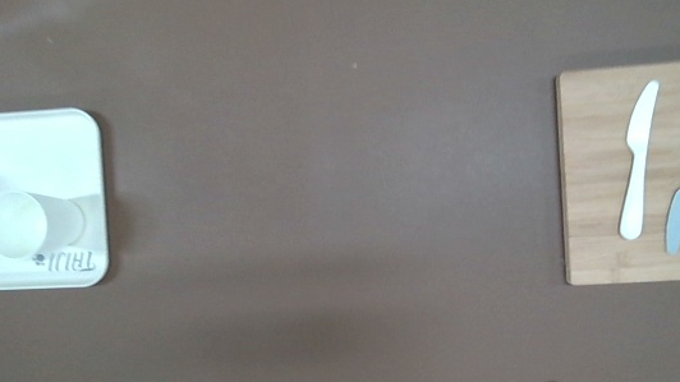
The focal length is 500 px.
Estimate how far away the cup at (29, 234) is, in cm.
55.5
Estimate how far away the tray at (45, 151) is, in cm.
63.1
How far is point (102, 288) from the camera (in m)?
0.62
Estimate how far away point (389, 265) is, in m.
0.58
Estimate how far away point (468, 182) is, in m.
0.57
